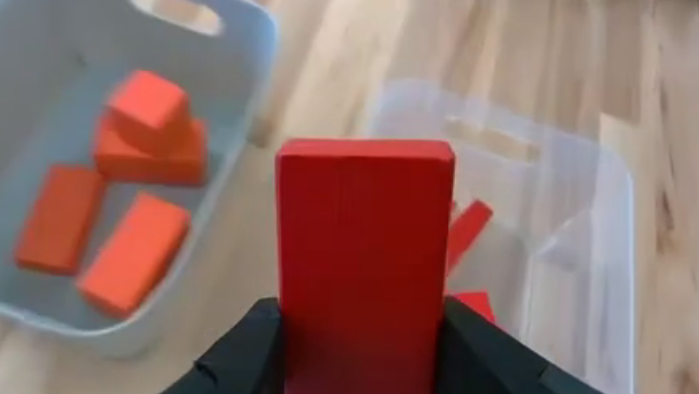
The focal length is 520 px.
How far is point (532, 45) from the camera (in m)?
0.42
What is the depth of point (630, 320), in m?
0.33
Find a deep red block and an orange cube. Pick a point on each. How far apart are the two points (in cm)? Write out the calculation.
Deep red block: at (365, 190), depth: about 8.7 cm
Orange cube: at (148, 105), depth: about 26.9 cm
Gap across the image: about 11.1 cm
Depth gap = 26.9 - 8.7 = 18.2 cm
Total distance = sqrt(gap across the image^2 + depth gap^2) = sqrt(11.1^2 + 18.2^2) = 21.3 cm
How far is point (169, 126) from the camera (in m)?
0.27
